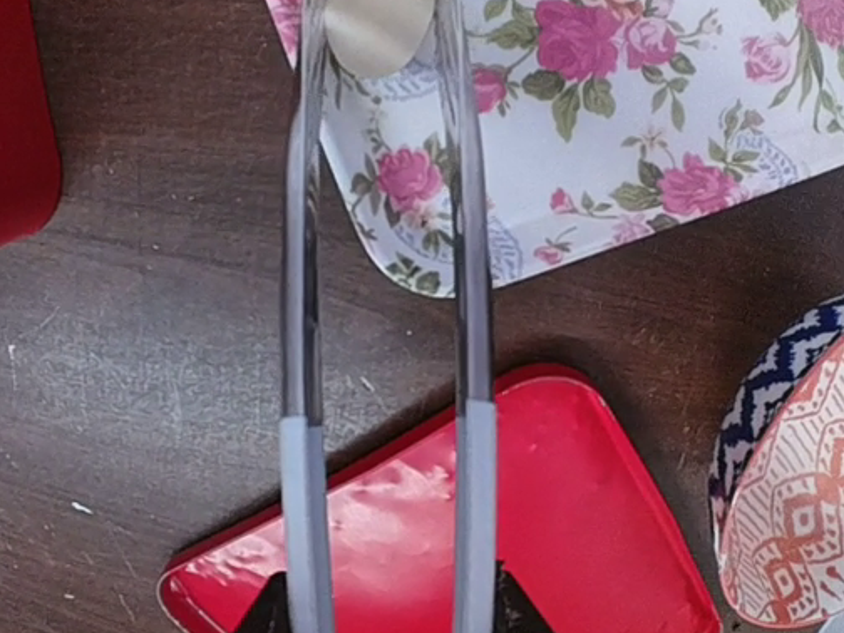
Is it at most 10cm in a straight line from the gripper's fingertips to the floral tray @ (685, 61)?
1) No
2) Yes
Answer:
1
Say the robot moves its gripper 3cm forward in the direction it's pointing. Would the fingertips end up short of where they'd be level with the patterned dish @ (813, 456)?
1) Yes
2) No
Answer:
1
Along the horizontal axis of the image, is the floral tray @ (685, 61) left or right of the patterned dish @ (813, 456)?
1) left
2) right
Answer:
1
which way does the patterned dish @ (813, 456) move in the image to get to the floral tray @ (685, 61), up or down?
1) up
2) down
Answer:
1
